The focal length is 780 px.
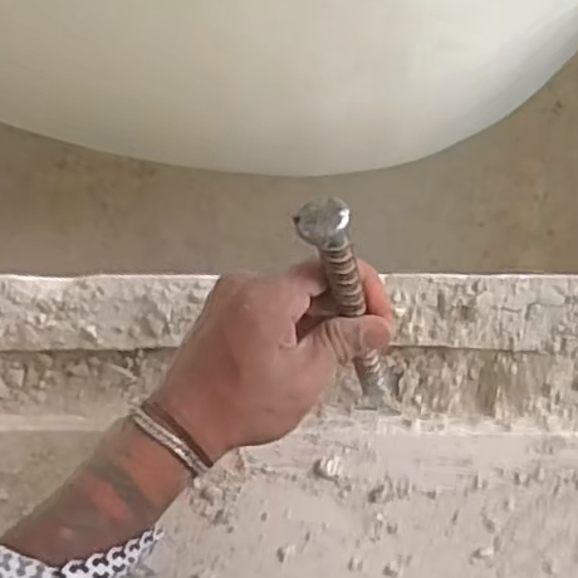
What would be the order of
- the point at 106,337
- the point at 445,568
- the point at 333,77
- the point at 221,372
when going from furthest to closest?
the point at 333,77 → the point at 106,337 → the point at 445,568 → the point at 221,372

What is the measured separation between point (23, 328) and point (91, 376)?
0.184 feet

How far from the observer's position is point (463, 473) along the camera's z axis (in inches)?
18.96

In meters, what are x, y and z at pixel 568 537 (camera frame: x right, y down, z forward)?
(0.173, 0.154, 0.473)

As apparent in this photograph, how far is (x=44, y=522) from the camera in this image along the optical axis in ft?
1.215

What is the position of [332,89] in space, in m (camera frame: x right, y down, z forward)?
(0.095, -0.430, 1.694)

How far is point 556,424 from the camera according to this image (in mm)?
503

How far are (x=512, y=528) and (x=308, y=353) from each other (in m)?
0.185

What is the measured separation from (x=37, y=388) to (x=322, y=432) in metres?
0.215

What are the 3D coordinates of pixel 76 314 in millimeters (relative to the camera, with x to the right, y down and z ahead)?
(-144, 18, 547)

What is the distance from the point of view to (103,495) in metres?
0.374

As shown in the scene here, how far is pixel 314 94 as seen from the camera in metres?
1.723

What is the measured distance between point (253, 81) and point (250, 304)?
1443 millimetres

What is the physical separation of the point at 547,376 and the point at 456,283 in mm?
88

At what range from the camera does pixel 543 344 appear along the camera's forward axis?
20.59 inches

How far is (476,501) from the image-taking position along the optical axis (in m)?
0.480

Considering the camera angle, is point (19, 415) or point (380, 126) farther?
point (380, 126)

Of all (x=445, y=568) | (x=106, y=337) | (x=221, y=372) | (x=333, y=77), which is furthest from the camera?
(x=333, y=77)

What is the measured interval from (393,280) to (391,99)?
1.243 meters

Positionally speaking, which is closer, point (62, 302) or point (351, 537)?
point (351, 537)

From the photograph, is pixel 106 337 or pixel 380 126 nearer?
pixel 106 337

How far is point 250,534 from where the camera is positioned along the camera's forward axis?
49.0cm

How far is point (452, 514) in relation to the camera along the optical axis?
0.480 m
